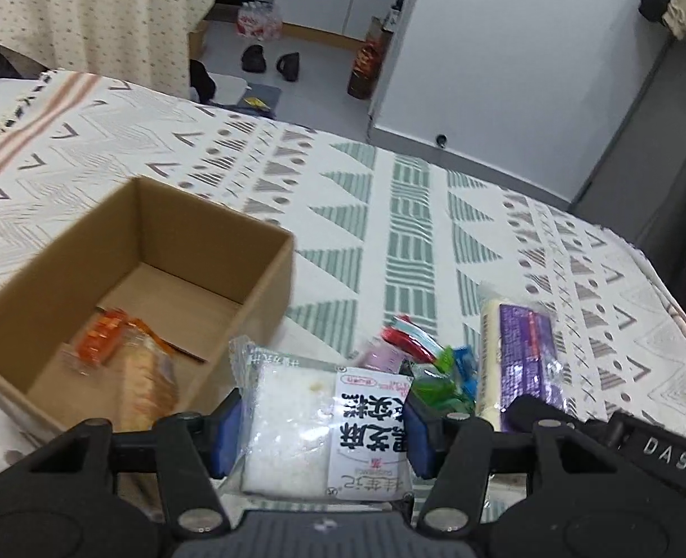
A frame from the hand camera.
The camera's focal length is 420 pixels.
Locate the open cardboard box with one point. (Use "N/A" if it's out of view.) (x=47, y=282)
From this vantage point, how far off is the orange-wrapped snack at (x=103, y=338)? Don't use digits. (Use "N/A" if it's out of view.) Twenty-eight centimetres.
